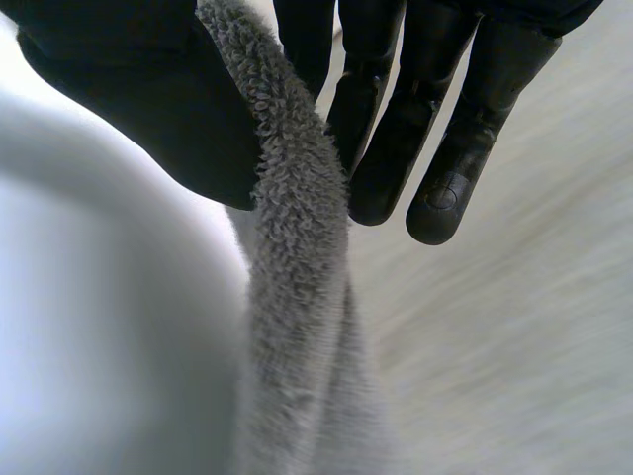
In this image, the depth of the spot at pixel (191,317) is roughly 474 mm.
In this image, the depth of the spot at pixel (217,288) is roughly 547 mm.
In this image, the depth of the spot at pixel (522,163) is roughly 587 mm.
